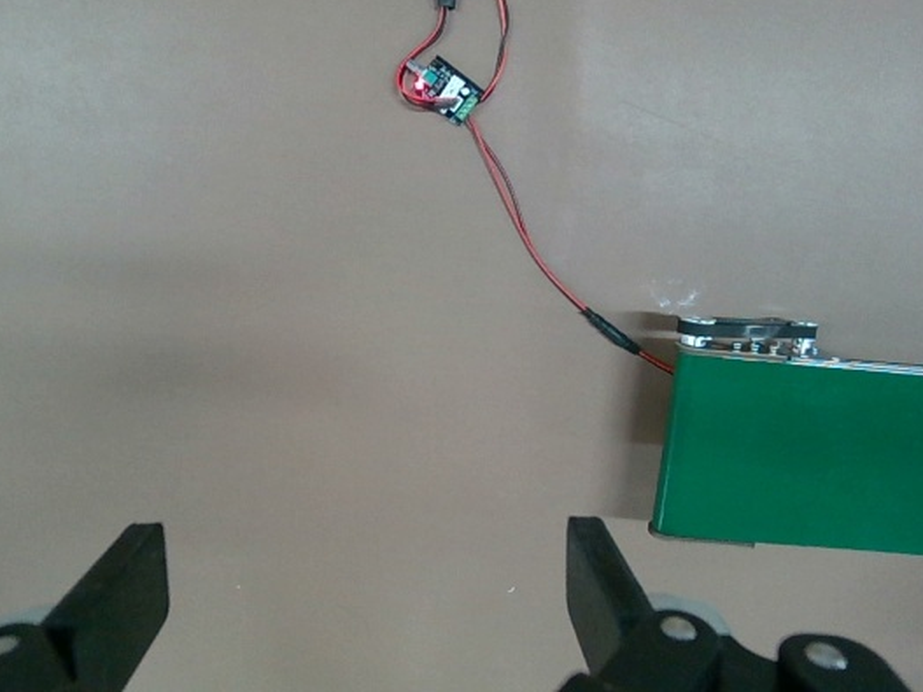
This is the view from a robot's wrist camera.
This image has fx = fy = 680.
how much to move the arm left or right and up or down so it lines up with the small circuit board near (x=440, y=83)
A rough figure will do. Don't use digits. Right: thirty-one millimetres, then up: one hundred eighty-six millimetres
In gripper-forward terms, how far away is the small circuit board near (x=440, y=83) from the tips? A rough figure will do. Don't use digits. Three hundred ninety-nine millimetres
